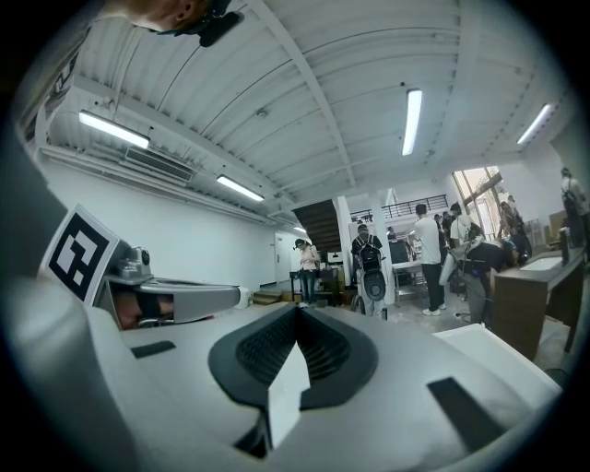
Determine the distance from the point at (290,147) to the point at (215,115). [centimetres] Approximately 122.7 cm.
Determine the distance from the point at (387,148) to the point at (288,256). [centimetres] Approximately 507.0 cm.
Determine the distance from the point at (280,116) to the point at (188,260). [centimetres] Approximately 325.4 cm.
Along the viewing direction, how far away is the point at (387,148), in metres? Estimated at 2.060 m.
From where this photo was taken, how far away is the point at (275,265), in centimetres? 517.5 cm or so.
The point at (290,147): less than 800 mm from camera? no
